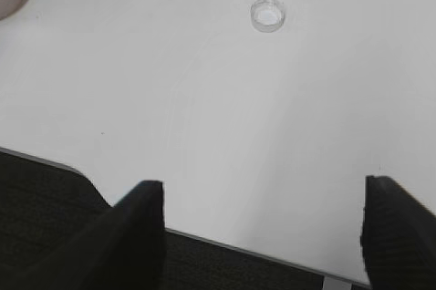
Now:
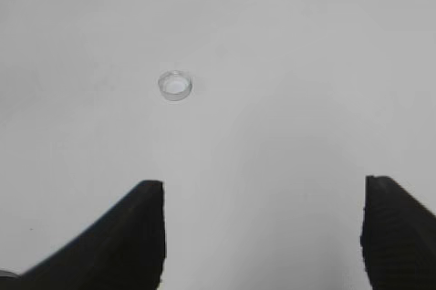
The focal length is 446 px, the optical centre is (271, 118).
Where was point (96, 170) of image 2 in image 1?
[173, 90]
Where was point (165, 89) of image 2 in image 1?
[256, 18]
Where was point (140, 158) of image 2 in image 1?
[218, 87]
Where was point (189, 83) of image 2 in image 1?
[282, 16]
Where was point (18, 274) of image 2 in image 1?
[86, 176]
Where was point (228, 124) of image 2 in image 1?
[315, 71]
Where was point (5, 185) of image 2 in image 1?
[86, 85]
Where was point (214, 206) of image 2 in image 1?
[283, 156]
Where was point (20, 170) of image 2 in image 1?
[101, 73]
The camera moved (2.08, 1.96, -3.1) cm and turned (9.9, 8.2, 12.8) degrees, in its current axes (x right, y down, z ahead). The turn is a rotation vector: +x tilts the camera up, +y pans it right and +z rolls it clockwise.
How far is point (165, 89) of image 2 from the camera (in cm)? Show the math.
Match in image 1: (256, 18)
Lens distortion: small
Without the rotation = (256, 18) rotated by (-9.9, -8.2, -12.8) degrees = (179, 108)
Disparity in y = 108 - 89 = 19 px
Pixels from centre = 108 - 118 = -10 px
Depth = (focal length * move down - pixels from centre * move ahead) / disparity = (446 * 1.96 - (-10) * (-3.1)) / 19 = (874.16 - 31) / 19 = 843.16 / 19 = 44.4 cm
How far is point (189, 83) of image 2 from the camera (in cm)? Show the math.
Match in image 1: (282, 16)
Lens distortion: small
Without the rotation = (282, 16) rotated by (-9.9, -8.2, -12.8) degrees = (205, 101)
Disparity in y = 101 - 83 = 18 px
Pixels from centre = 101 - 118 = -17 px
Depth = (focal length * move down - pixels from centre * move ahead) / disparity = (446 * 1.96 - (-17) * (-3.1)) / 18 = (874.16 - 52.7) / 18 = 821.46 / 18 = 45.6 cm
